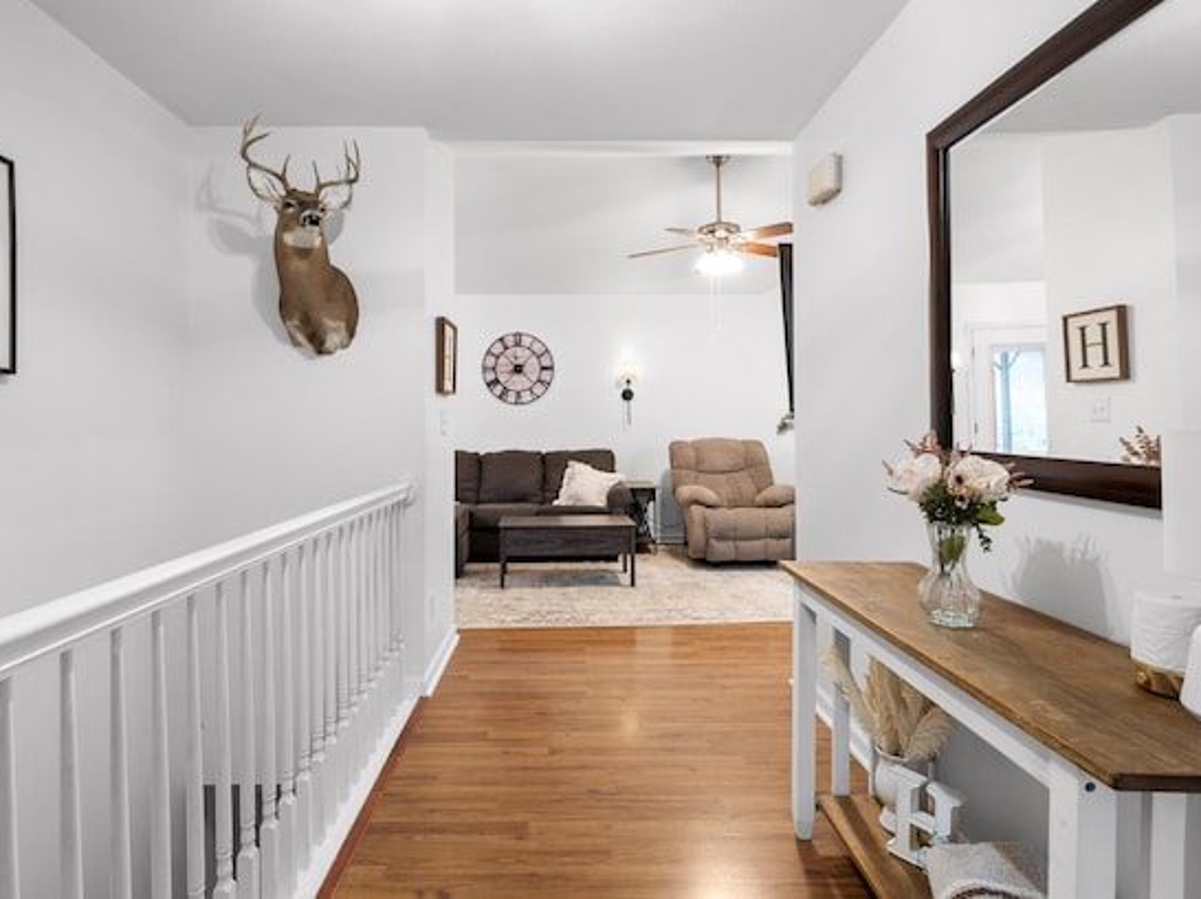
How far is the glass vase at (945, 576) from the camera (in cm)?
146.6
